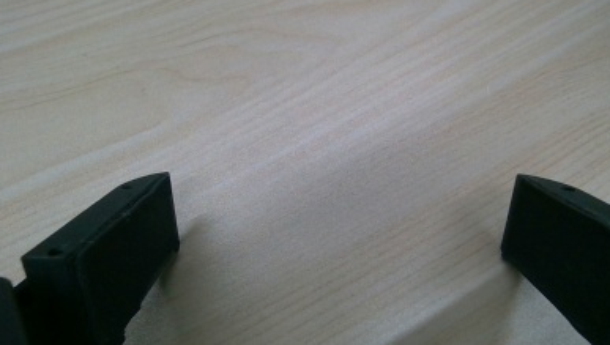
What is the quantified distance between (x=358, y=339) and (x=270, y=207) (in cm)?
4.3

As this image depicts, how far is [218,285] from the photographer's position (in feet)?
0.308

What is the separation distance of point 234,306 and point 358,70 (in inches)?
3.53

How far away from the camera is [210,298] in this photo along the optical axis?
93 millimetres

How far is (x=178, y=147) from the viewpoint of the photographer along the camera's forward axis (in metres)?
0.112

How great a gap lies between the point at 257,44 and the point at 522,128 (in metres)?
0.099

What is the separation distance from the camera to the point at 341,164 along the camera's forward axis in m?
0.109

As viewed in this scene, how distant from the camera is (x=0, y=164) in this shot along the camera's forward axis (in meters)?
0.110

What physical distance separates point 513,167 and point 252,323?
9.1 centimetres

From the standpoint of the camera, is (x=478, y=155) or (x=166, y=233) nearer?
(x=166, y=233)

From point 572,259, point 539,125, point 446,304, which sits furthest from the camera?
point 539,125

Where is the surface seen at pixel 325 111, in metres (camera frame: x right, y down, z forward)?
(0.007, -0.021, 0.118)

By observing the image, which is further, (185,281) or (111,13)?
(111,13)

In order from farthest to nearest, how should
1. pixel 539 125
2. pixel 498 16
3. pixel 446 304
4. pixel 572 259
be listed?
pixel 498 16 → pixel 539 125 → pixel 446 304 → pixel 572 259

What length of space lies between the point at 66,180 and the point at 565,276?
134 millimetres

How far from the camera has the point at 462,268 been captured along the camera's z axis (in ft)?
0.312

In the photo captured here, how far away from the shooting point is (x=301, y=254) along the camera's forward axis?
0.097 m

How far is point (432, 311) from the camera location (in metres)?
0.091

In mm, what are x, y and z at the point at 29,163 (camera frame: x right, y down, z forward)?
(-90, -3, 111)

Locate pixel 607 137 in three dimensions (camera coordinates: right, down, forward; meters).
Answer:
(0.100, -0.011, 0.111)

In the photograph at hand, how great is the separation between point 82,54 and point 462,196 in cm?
14.6

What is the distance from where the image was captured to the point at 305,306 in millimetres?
91
